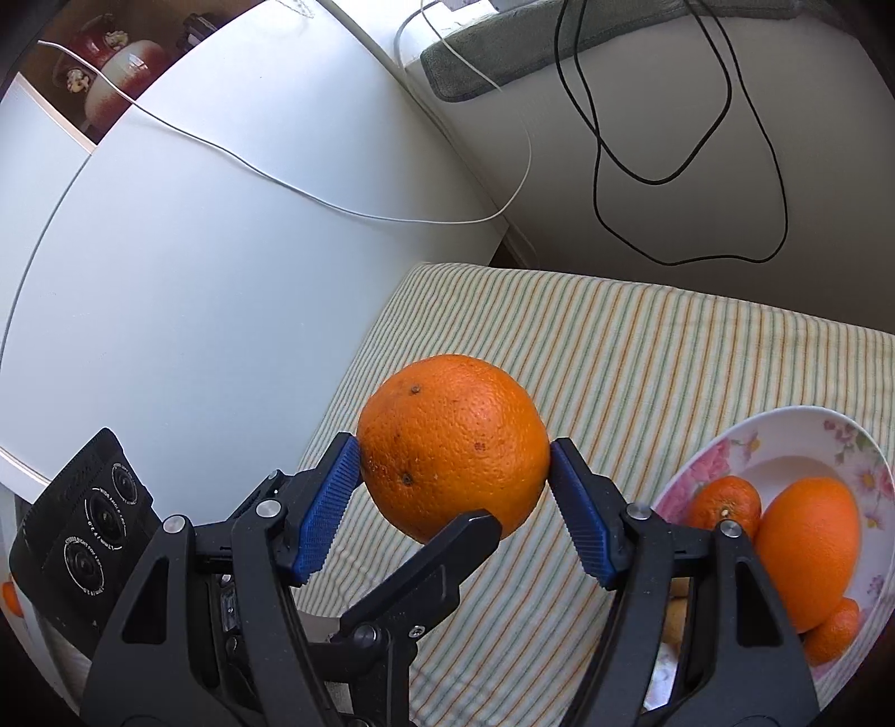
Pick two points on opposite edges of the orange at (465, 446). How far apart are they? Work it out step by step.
Real size ≈ 6.2 cm
Endpoints: (361, 454), (548, 440)
Size in pixels = √((548 − 361)² + (454 − 440)²) = 188 px
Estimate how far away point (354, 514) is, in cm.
27.8
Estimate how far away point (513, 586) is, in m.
0.179
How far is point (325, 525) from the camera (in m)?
0.080
